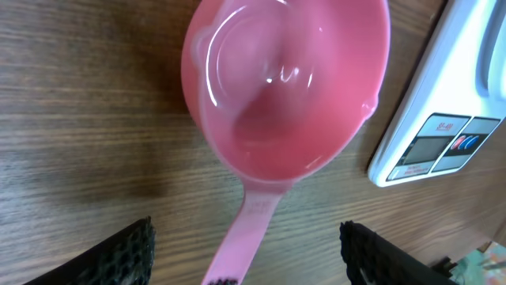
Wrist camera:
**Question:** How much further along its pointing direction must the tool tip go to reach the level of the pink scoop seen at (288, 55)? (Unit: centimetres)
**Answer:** For the fingertips to be even with the pink scoop seen at (288, 55), the arm must advance 3.9 cm.

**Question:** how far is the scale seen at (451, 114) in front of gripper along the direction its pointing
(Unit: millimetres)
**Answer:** Moving straight along its axis, the tool tip reaches the level of the scale seen at (451, 114) after 92 mm.

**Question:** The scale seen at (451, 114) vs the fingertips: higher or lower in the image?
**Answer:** In the image, the scale seen at (451, 114) appears higher than the fingertips.

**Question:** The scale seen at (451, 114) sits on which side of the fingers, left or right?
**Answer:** From the hand's current position, the scale seen at (451, 114) is to the right.

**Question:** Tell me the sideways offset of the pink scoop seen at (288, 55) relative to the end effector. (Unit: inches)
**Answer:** The lateral shift required before the jaws line up with the pink scoop seen at (288, 55) is 0.6 in right.

